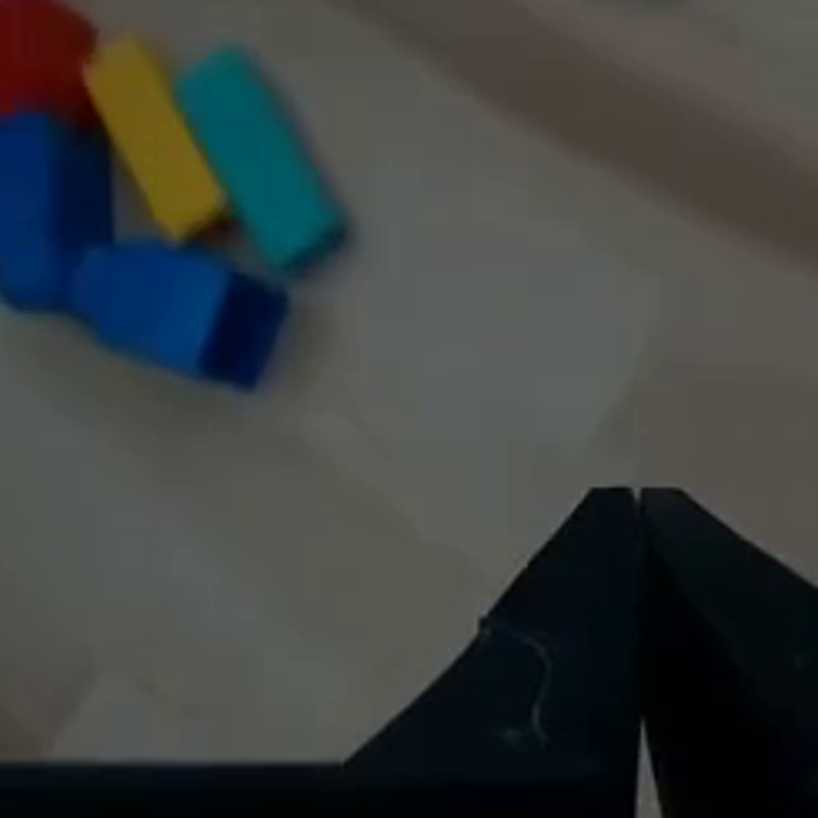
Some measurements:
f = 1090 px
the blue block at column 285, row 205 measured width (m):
0.03
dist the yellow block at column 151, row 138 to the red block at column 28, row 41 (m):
0.05
